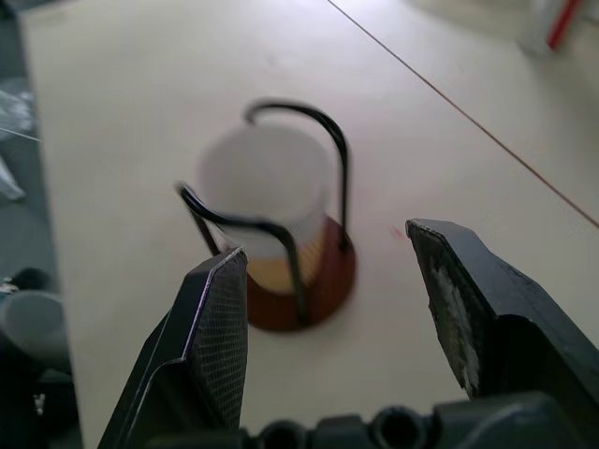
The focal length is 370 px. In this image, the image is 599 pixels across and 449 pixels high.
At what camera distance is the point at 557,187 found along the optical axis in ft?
1.044

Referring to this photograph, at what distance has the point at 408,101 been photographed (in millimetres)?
392

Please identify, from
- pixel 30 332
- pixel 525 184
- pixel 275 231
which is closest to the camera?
pixel 275 231

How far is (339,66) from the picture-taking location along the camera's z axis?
1.421 feet

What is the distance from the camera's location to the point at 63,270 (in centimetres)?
29.3

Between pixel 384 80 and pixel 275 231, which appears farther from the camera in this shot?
pixel 384 80

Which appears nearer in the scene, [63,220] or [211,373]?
[211,373]

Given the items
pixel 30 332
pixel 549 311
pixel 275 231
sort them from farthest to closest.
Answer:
pixel 30 332, pixel 275 231, pixel 549 311

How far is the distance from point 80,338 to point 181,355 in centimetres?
24.8

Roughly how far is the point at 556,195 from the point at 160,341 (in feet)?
1.162

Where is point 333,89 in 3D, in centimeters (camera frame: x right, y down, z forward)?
(4.3, -15.1, 40.8)

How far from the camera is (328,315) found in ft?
0.834

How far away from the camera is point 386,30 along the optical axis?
472 millimetres

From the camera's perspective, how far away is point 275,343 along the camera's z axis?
0.248m

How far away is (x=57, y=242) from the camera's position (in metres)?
0.309

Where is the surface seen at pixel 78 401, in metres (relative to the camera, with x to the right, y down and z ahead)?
(-0.145, 0.118, 0.243)

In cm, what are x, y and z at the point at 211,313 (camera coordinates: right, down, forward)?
(-1.7, 1.8, 7.4)

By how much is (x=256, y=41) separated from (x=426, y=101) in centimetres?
22.9

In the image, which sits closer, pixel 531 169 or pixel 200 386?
pixel 200 386

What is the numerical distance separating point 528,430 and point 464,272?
0.090 ft

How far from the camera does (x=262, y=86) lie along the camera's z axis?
16.25 inches

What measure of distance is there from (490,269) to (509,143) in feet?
1.117

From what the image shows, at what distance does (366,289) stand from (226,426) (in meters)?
0.208
